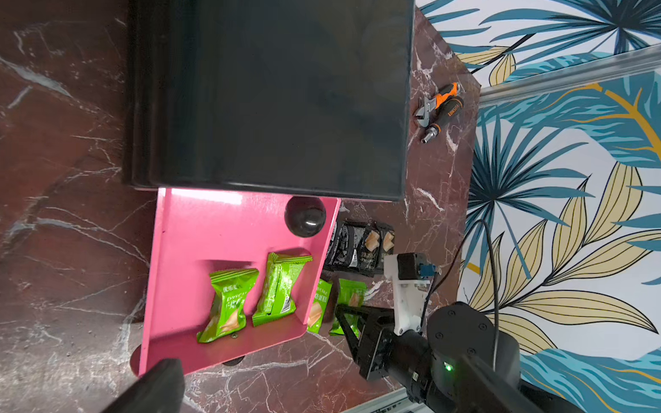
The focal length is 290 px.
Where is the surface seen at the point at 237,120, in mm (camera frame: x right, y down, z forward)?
(-47, -41, 142)

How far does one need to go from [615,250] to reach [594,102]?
313mm

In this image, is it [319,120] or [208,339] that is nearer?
[319,120]

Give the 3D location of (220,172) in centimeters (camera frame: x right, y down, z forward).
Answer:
(-5.5, -1.6, 13.8)

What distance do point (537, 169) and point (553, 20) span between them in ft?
1.002

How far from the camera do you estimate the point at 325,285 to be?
1.346 feet

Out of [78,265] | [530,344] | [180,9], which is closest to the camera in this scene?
[180,9]

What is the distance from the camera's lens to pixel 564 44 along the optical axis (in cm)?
63.3

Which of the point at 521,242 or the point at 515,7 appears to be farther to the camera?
the point at 521,242

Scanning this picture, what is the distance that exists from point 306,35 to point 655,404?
2.666 ft

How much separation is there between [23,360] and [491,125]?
0.982 metres

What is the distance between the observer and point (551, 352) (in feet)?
2.125

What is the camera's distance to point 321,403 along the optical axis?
43.9cm

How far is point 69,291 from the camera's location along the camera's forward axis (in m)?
0.231

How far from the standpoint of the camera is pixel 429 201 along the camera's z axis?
0.643m

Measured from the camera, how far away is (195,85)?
0.140 m

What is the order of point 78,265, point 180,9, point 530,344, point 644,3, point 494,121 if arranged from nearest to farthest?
point 180,9
point 78,265
point 644,3
point 530,344
point 494,121

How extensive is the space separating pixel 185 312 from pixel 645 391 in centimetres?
79.1

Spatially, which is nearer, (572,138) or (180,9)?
(180,9)

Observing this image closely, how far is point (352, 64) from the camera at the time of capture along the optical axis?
19.1cm

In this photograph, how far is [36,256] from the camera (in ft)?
0.710

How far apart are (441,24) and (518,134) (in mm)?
352

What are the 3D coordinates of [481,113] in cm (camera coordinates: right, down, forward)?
(43.3, -25.3, 85.1)
